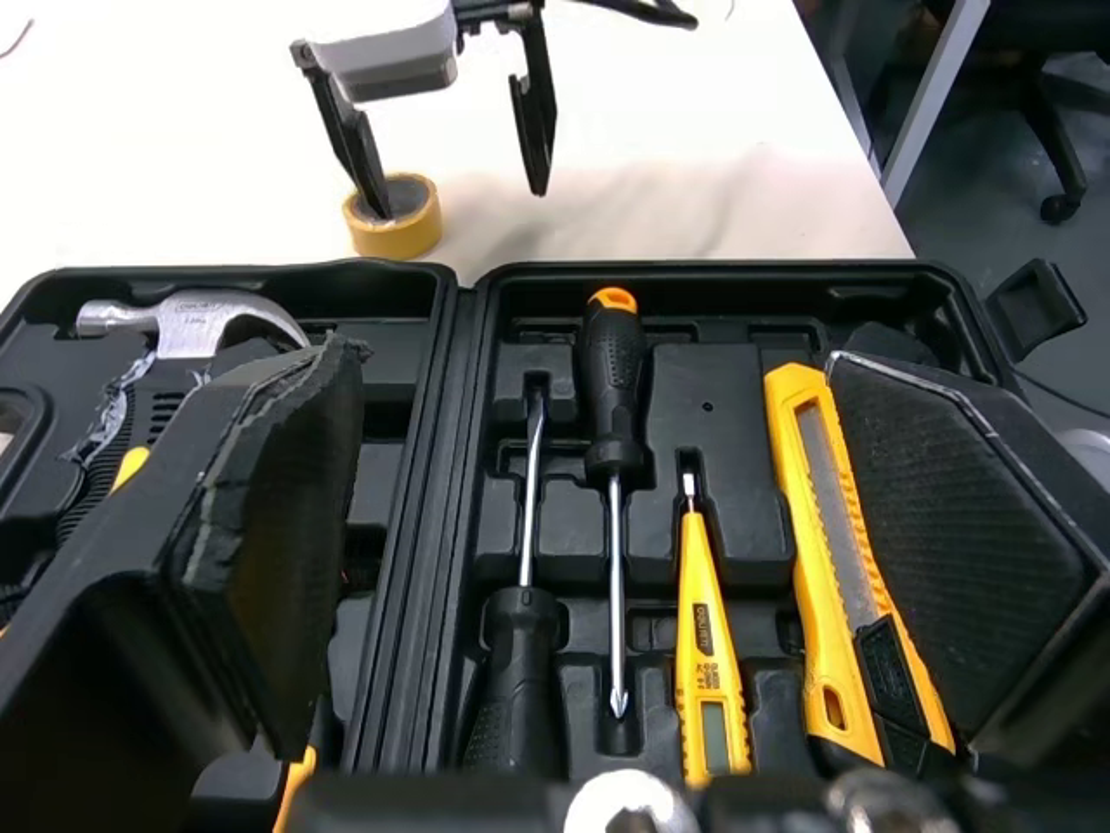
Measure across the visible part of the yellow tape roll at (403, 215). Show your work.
Physical size ≈ 4.7 cm
Edges: (351, 233), (440, 204)
Size in the image = √((440 - 351)² + (233 - 204)²) = 94 px
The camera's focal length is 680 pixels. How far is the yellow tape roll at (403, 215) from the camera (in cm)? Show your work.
Depth = focal length × physical size / size in the image = 680 × 4.7 / 94 = 34.0 cm
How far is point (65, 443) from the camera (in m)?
0.250
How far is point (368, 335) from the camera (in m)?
0.277
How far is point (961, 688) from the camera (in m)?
0.069
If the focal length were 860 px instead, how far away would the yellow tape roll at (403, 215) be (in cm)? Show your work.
Depth = focal length × physical size / size in the image = 860 × 4.7 / 94 = 43.0 cm
